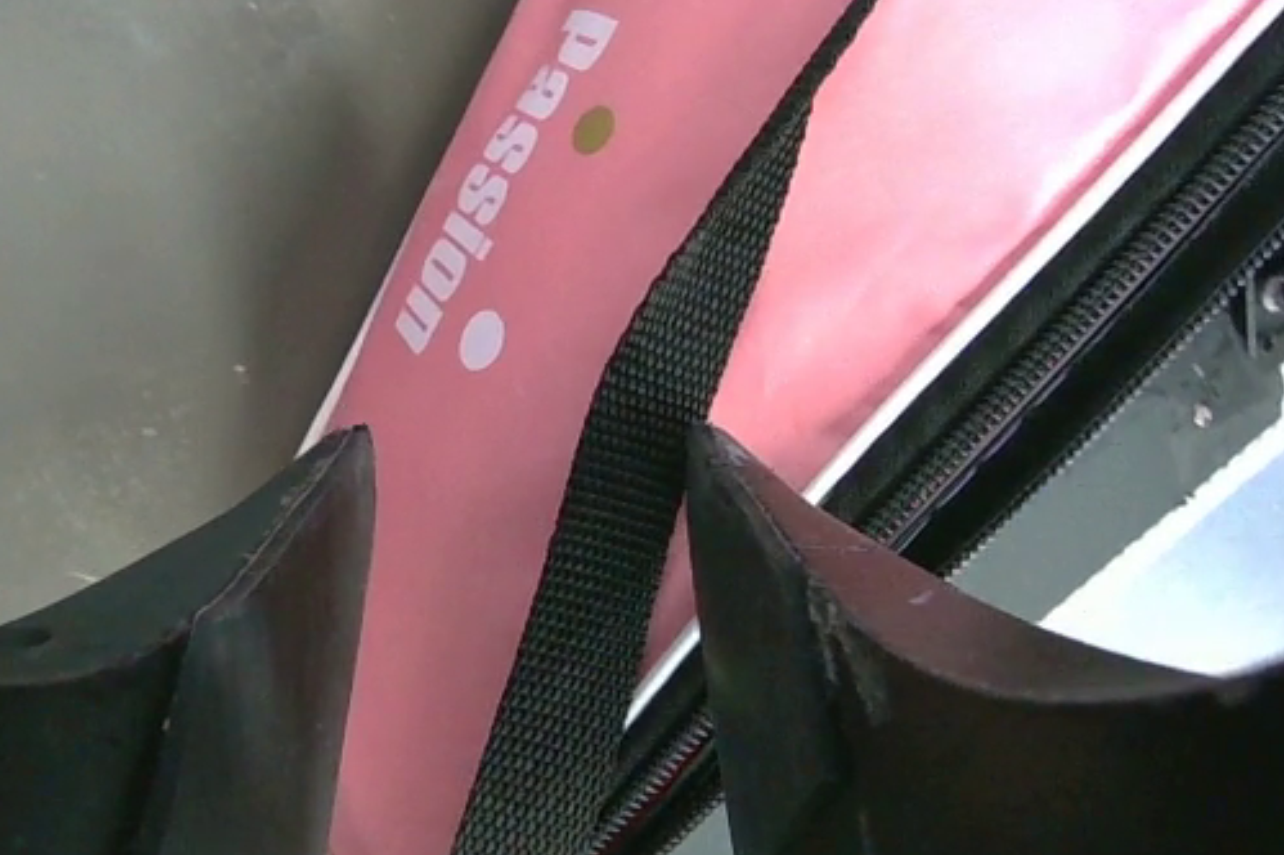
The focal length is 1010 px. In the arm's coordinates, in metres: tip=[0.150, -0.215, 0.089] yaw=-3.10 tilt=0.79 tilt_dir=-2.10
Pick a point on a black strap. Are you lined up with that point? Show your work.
Black strap: at (554, 735)
Going straight down, the gripper lands at: (524, 452)
Offset right in the image ≈ -0.005 m (measured in the arm's xy plane; from this camera angle, the point appears right of the landing spot)
Offset up in the image ≈ -0.034 m
Image right, in the arm's axes = (cos(yaw), sin(yaw)) = (cos(-3.10), sin(-3.10)) = (-0.999, -0.042)
Image up, in the arm's axes = (-sin(yaw), cos(yaw)) = (0.042, -0.999)
Move = offset right · image right + offset up · image up = -0.005 · (-0.999, -0.042) + (-0.034) · (0.042, -0.999) = (0.004, 0.034) m
Target = tip + move = (0.150, -0.215) + (0.004, 0.034) = (0.154, -0.181) m
Distance to move = √(0.004² + 0.034²) = 0.034 m
Lined up (within 0.02 m)? 0.034 ≥ 0.02, so no
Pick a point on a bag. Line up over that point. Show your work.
Bag: at (1012, 142)
Going straight down, the gripper lands at: (524, 452)
Offset right in the image ≈ 0.055 m
Offset up in the image ≈ 0.045 m
Image right, in the arm's axes = (cos(yaw), sin(yaw)) = (cos(-3.10), sin(-3.10)) = (-0.999, -0.042)
Image up, in the arm's axes = (-sin(yaw), cos(yaw)) = (0.042, -0.999)
Move = offset right · image right + offset up · image up = 0.055 · (-0.999, -0.042) + 0.045 · (0.042, -0.999) = (-0.053, -0.047) m
Target = tip + move = (0.150, -0.215) + (-0.053, -0.047) = (0.097, -0.262) m
Distance to move = √((-0.053)² + (-0.047)²) = 0.071 m
Lined up before moving (within 0.02 m)? 0.071 ≥ 0.02, so no
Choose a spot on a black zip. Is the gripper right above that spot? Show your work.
Black zip: at (1195, 251)
Going straight down, the gripper lands at: (524, 452)
Offset right in the image ≈ 0.075 m
Offset up in the image ≈ 0.031 m
Image right, in the arm's axes = (cos(yaw), sin(yaw)) = (cos(-3.10), sin(-3.10)) = (-0.999, -0.042)
Image up, in the arm's axes = (-sin(yaw), cos(yaw)) = (0.042, -0.999)
Move = offset right · image right + offset up · image up = 0.075 · (-0.999, -0.042) + 0.031 · (0.042, -0.999) = (-0.074, -0.034) m
Target = tip + move = (0.150, -0.215) + (-0.074, -0.034) = (0.076, -0.249) m
Distance to move = √((-0.074)² + (-0.034)²) = 0.081 m
Lined up (within 0.02 m)? 0.081 ≥ 0.02, so no
